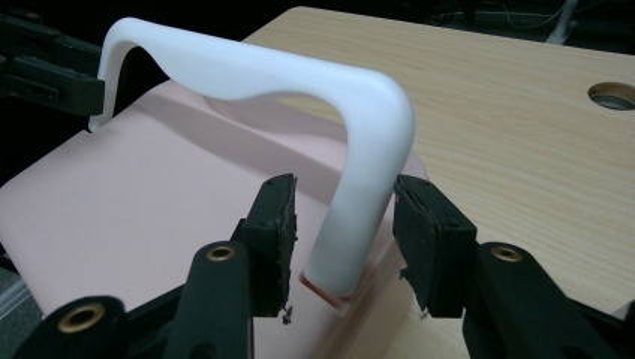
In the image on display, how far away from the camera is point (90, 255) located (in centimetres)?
13.9

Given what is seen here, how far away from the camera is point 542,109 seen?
0.353 meters

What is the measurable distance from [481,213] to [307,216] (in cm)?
21.9

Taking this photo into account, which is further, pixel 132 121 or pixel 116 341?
pixel 132 121

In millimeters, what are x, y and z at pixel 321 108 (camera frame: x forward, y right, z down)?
(425, 6, -92)

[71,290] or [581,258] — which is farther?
[581,258]

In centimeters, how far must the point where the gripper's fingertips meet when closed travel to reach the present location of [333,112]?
31.6

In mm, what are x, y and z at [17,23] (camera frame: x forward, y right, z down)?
(198, -182, -95)

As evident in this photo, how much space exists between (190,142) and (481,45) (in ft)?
1.437

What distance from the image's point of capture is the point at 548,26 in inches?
60.47

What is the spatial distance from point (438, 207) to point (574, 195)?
11.10 inches

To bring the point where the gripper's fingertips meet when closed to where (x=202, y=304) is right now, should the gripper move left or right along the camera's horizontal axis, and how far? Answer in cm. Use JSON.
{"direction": "left", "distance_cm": 2.8}

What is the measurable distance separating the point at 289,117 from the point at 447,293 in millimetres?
134

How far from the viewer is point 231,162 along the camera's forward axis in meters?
0.165

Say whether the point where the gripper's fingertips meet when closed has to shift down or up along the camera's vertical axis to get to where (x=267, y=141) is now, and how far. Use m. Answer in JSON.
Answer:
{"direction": "up", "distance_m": 0.026}

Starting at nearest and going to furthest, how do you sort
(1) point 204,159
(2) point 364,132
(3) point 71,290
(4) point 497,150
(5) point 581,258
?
(2) point 364,132 < (3) point 71,290 < (1) point 204,159 < (5) point 581,258 < (4) point 497,150

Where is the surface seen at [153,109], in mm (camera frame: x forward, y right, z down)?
(212, -107, -45)

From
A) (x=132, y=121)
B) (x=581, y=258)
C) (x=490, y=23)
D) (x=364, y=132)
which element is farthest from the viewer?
(x=490, y=23)

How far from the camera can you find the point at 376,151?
0.274ft

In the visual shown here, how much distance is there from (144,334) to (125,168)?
13.9cm

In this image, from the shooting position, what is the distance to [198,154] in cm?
17.3

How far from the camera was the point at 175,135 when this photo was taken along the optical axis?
0.630 ft

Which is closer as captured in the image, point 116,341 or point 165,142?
point 116,341

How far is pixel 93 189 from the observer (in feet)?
0.556

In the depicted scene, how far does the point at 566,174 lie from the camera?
0.296 metres

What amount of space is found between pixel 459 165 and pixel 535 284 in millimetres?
288

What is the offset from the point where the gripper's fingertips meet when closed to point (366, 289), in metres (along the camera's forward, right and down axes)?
(0.010, 0.010, 0.035)
